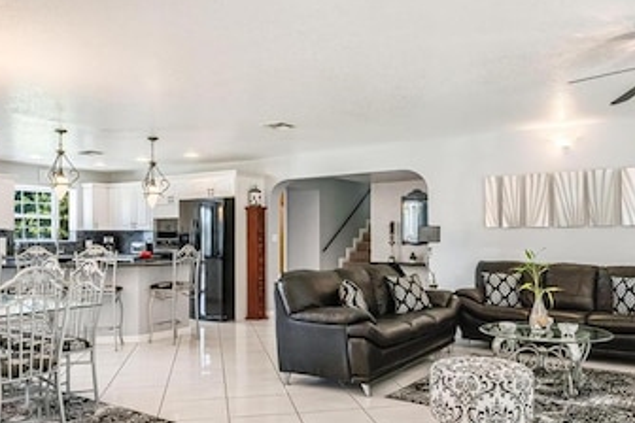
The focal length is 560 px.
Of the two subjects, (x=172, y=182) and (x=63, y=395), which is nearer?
(x=63, y=395)

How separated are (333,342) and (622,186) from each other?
151 inches

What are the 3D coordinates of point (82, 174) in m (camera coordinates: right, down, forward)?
(-4.31, -0.65, 10.44)

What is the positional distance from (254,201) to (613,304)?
17.1 feet

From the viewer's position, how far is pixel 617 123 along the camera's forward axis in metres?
6.12

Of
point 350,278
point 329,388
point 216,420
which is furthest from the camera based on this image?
point 350,278

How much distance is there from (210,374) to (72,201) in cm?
634

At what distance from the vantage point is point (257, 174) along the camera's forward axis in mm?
8877

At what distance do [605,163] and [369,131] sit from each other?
2.69 metres

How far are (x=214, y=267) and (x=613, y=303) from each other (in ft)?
17.7

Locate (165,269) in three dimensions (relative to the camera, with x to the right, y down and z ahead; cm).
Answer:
(-193, 75, 715)

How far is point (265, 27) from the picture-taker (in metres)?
3.46

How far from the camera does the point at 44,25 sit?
3.40 metres

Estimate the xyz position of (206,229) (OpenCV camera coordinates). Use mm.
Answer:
(-1667, 295, 8516)

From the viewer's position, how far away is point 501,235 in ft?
22.4

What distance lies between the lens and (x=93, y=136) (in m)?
6.98

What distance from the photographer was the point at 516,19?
3.32 meters

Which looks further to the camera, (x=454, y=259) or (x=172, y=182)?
(x=172, y=182)

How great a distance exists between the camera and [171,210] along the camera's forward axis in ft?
30.4

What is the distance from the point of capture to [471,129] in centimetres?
660

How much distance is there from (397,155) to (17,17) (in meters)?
5.17

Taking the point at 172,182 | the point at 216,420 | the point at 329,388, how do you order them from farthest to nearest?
1. the point at 172,182
2. the point at 329,388
3. the point at 216,420
